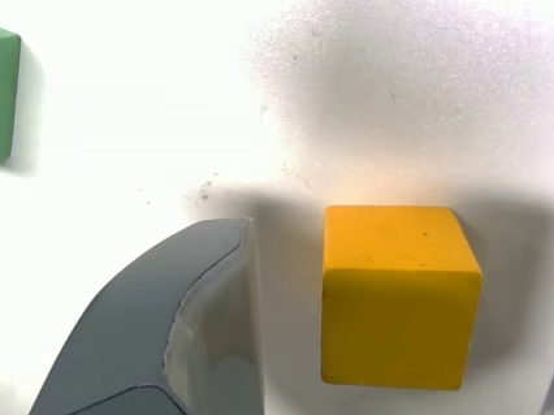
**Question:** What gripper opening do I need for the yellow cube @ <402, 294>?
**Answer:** 3.6 cm

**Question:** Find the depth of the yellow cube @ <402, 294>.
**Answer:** 11.8 cm

